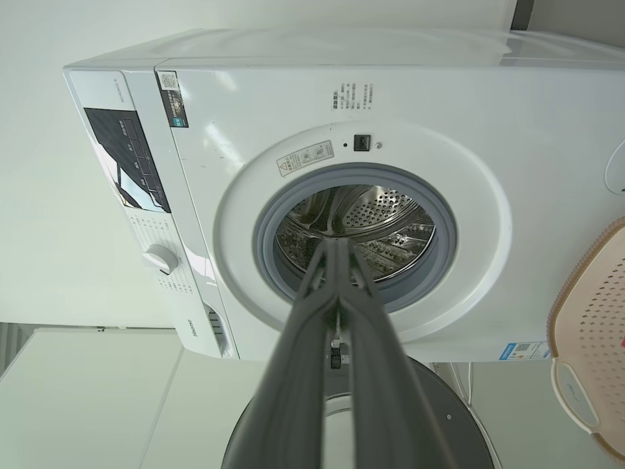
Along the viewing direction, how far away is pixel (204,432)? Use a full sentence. The range from the camera to pixel (204,432) is 131.1 cm.
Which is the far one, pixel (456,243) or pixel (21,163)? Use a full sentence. Looking at pixel (456,243) and pixel (21,163), the one further back is pixel (21,163).
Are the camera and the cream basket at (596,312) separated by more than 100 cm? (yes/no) No.
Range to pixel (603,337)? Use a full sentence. Pixel (603,337) appears at a camera distance of 50.6 cm.
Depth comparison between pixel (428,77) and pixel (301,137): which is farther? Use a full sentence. As for pixel (428,77) and pixel (301,137), the farther away is pixel (301,137).
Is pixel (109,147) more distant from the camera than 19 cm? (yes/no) Yes.
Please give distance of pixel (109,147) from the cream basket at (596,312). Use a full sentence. The estimated distance from the cream basket at (596,312) to pixel (109,147) is 79.4 cm.
